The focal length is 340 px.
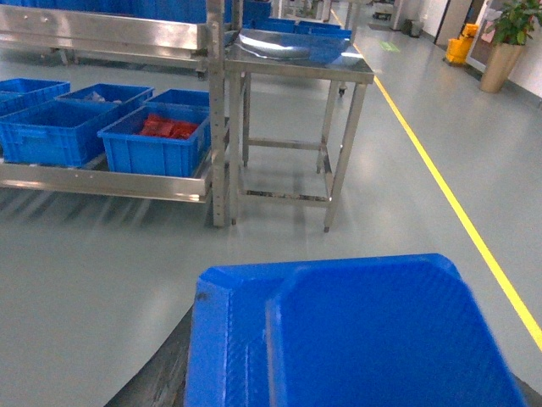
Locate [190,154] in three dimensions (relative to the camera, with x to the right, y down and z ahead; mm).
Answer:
(-341, -223, 1321)

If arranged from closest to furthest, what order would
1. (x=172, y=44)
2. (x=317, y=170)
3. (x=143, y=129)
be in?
1. (x=172, y=44)
2. (x=143, y=129)
3. (x=317, y=170)

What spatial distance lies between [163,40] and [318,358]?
3.787ft

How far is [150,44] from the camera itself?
3.354 feet

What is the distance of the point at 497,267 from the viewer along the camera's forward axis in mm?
1615

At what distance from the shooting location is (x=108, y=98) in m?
2.055

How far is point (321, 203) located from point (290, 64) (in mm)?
633

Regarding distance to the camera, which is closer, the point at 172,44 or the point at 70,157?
the point at 172,44

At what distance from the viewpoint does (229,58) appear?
4.047 feet

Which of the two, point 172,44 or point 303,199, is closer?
point 172,44

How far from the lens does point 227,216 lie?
5.670 feet

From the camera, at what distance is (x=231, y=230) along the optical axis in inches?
65.56

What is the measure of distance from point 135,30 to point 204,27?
213mm

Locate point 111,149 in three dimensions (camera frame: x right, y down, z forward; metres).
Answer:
(-0.633, -0.239, 1.293)

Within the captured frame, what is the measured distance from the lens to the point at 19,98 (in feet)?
5.344

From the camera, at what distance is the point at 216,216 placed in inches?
63.28

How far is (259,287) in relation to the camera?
0.077 metres

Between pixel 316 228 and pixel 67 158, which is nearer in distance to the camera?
pixel 67 158

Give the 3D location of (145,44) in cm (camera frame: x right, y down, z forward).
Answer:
(-40.0, -50.6, 102.2)

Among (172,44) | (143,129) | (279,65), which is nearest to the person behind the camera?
(172,44)

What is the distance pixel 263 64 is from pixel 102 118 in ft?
2.496

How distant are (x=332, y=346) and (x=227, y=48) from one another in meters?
1.509

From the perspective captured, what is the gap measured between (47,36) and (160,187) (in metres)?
0.588
